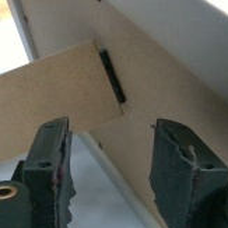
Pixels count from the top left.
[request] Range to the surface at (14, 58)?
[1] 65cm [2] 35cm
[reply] 2
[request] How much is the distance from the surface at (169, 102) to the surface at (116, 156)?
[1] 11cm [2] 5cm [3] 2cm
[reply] 1
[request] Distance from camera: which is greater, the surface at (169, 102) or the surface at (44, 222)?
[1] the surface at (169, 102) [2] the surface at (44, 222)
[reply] 1
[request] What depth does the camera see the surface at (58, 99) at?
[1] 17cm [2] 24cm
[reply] 1
